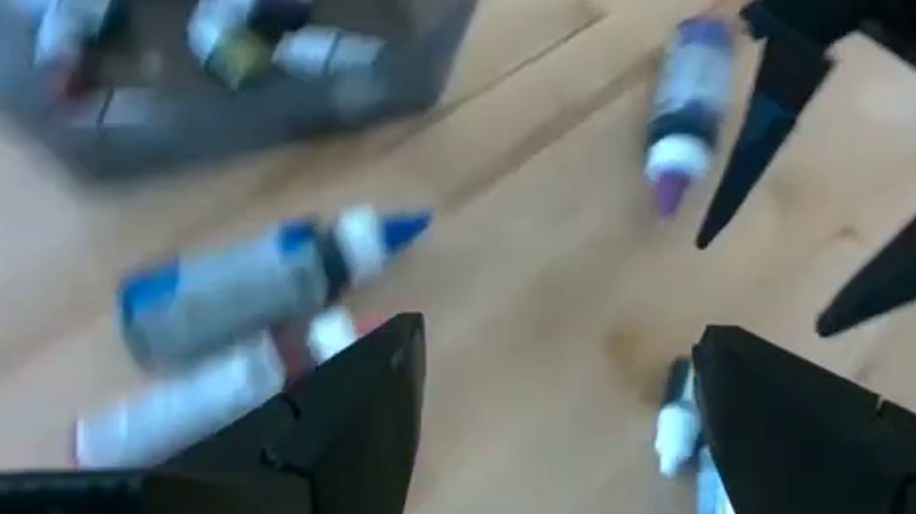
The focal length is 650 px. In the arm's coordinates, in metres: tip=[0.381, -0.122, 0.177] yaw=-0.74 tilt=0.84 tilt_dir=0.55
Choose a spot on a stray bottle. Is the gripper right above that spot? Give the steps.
Stray bottle: at (692, 90)
Going straight down, the gripper lands at: (410, 457)
Error right in the image ≈ 0.121 m
Error up in the image ≈ 0.171 m
Image right, in the arm's axes = (cos(yaw), sin(yaw)) = (cos(-0.74), sin(-0.74)) = (0.738, -0.674)
Image up, in the arm's axes = (-sin(yaw), cos(yaw)) = (0.674, 0.738)
Move = error right × image right + error up × image up = 0.121 × (0.738, -0.674) + 0.171 × (0.674, 0.738) = (0.205, 0.045) m
New position = tip + move = (0.381, -0.122) + (0.205, 0.045) = (0.586, -0.077) m
Distance to move = √(0.205² + 0.045²) = 0.210 m
Lined up (within 0.02 m)? 0.210 ≥ 0.02, so no
